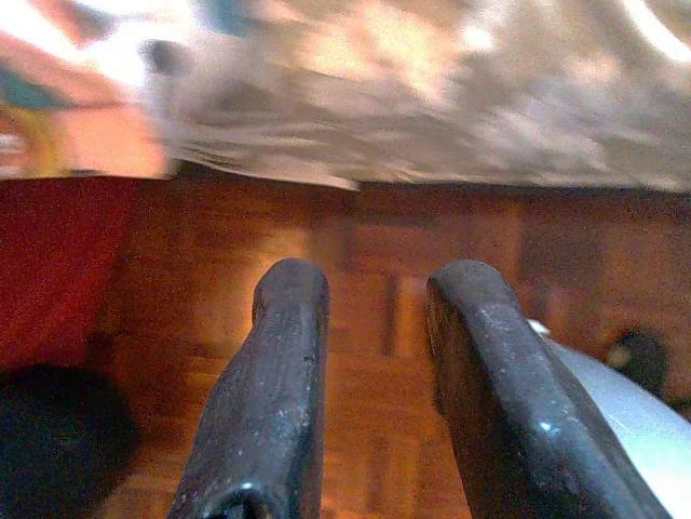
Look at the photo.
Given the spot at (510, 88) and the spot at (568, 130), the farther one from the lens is the spot at (568, 130).
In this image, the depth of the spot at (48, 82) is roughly 26 centimetres.
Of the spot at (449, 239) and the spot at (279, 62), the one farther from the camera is the spot at (449, 239).
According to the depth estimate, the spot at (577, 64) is 27 centimetres from the camera.
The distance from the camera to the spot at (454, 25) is 26 centimetres.
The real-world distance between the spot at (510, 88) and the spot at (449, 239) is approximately 38 centimetres.
